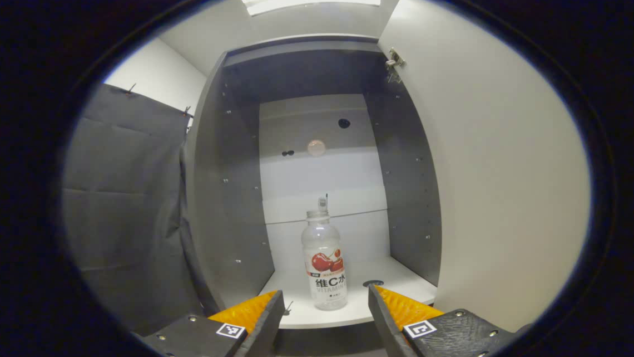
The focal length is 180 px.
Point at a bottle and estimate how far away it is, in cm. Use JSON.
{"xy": [325, 273], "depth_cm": 26.3}
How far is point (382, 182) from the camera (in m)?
0.532
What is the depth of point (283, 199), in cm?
52.6
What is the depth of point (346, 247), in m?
0.516
